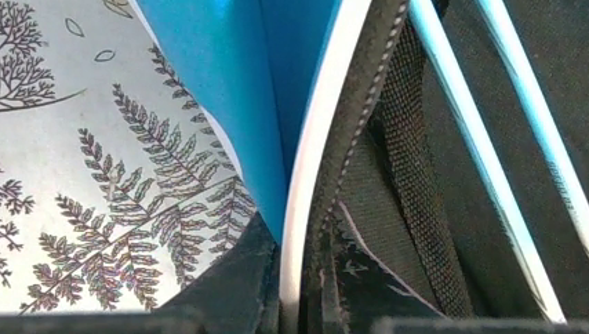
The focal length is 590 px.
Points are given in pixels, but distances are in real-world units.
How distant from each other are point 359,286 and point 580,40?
0.19 m

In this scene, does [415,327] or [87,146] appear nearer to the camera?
[415,327]

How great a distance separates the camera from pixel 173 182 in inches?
7.72

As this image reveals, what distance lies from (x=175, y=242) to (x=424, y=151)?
95 millimetres

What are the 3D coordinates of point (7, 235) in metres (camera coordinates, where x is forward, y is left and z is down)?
(0.167, 0.079, 0.019)

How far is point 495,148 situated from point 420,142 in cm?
4.0

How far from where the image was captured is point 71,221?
0.18m

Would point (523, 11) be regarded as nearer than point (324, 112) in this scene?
No

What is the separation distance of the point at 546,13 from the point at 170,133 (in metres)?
0.15

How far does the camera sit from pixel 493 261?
0.24 m

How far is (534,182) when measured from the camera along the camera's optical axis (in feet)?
0.80

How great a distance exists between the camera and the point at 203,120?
8.02 inches

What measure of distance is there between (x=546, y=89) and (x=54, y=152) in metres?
0.19

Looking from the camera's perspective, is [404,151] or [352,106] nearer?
[352,106]

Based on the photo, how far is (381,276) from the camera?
3.73 inches

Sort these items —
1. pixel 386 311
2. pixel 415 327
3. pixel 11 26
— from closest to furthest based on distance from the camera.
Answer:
pixel 415 327 → pixel 386 311 → pixel 11 26

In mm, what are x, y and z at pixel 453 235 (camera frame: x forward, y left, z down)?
(232, -62, 27)

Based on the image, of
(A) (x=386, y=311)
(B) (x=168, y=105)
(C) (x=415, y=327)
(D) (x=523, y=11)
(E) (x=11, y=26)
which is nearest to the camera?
(C) (x=415, y=327)

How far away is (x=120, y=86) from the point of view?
18.9 cm

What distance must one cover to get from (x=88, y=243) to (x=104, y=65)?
0.180 feet

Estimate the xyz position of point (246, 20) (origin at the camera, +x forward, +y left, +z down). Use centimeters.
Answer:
(10.1, 0.8, -2.5)

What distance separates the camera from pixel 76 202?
178mm

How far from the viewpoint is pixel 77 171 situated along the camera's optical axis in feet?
0.59
